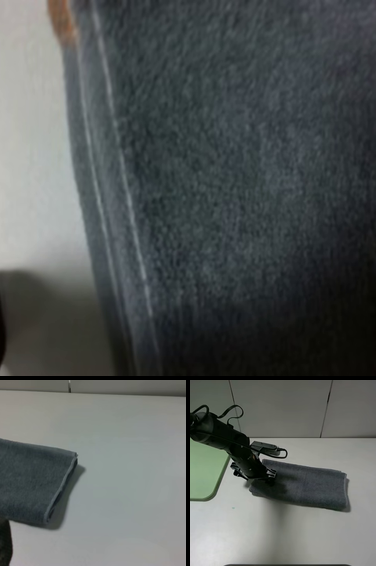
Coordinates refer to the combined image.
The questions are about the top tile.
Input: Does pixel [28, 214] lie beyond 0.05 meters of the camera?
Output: Yes.
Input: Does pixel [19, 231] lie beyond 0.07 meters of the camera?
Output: Yes.
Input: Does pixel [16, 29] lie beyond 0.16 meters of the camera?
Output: No.
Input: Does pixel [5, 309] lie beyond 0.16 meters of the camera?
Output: No.
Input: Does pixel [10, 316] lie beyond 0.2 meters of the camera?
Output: No.
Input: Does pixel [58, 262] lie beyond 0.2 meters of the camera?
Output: No.
